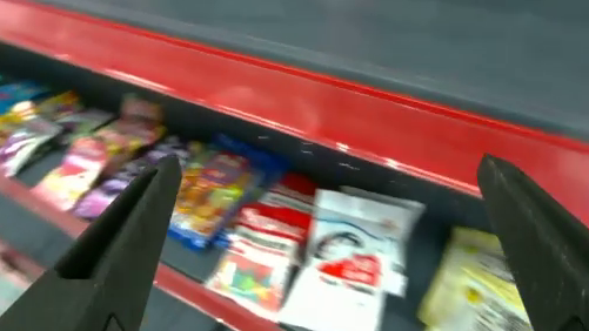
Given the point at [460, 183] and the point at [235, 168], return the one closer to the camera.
The point at [460, 183].
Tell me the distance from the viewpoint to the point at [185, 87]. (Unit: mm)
Around 263 millimetres.
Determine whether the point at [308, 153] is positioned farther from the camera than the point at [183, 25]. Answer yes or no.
Yes.
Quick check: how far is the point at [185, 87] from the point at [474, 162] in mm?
Around 184 millimetres.
